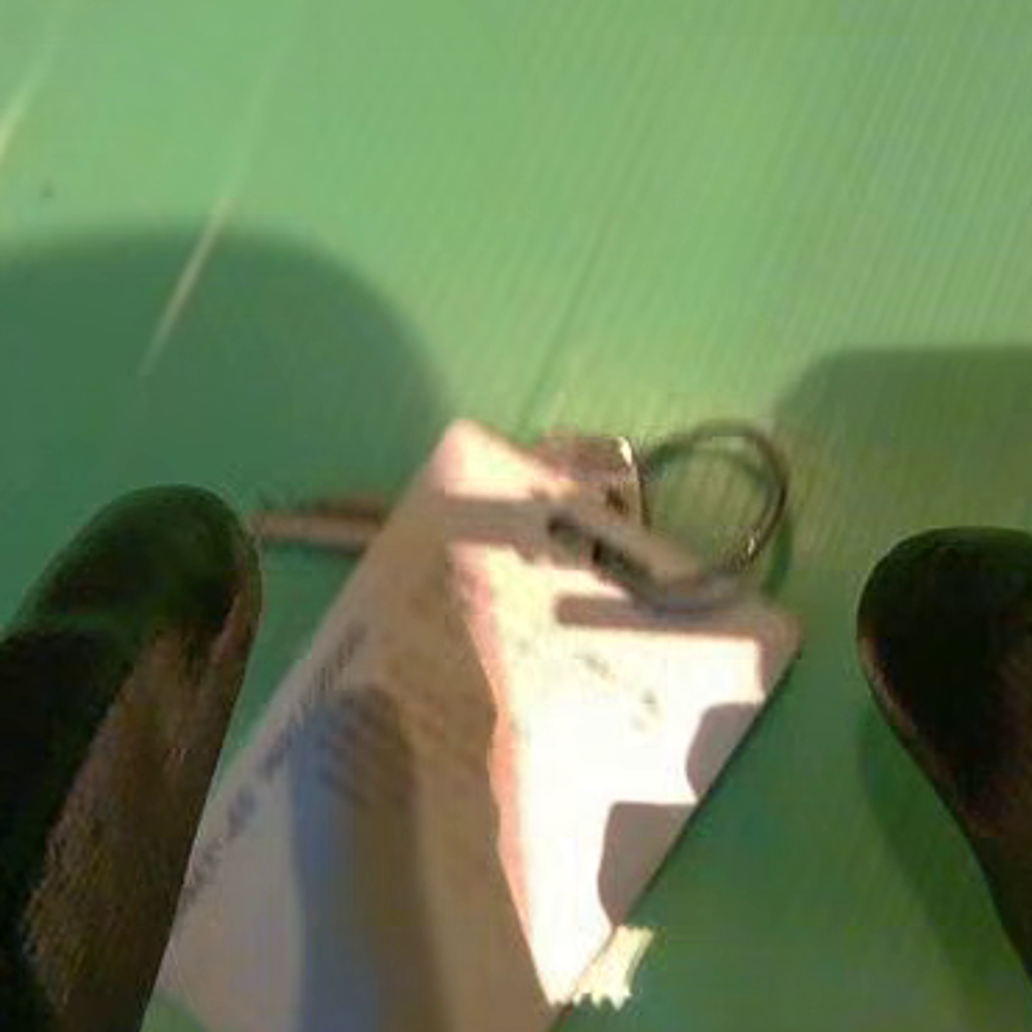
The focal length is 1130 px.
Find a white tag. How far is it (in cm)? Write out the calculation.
Pixel: (493, 741)
Opposite edges: (275, 699), (619, 920)
Size in pixels = sqrt((619 - 275)^2 + (920 - 699)^2) = 409 px
Physical size: about 4.4 cm
Depth = focal length * physical size / size in pixels = 1130 * 4.4 / 409 = 12.2 cm
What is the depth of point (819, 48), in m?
0.135
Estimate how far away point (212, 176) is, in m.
0.157
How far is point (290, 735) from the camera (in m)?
0.123
